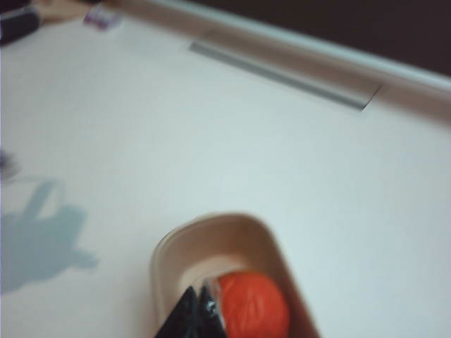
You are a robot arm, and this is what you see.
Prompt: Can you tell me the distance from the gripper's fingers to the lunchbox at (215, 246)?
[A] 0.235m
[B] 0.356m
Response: [A]

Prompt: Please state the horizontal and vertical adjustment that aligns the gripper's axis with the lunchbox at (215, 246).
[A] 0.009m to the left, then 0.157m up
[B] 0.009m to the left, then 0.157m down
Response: [B]

